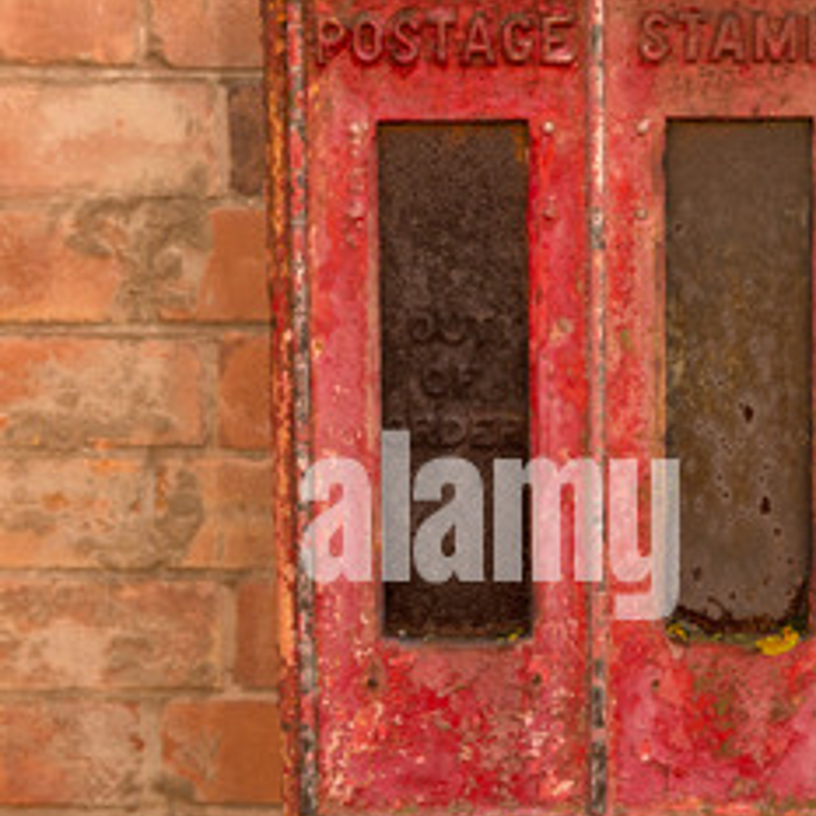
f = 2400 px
The z-distance from the camera to the red metal machine is 47.2 inches.
The object referred to as the dirty glass pane @ (740, 369) is roughly 9.9 inches long.
From the image, the width of the dirty glass pane @ (740, 369) is estimated at 2.8 inches.
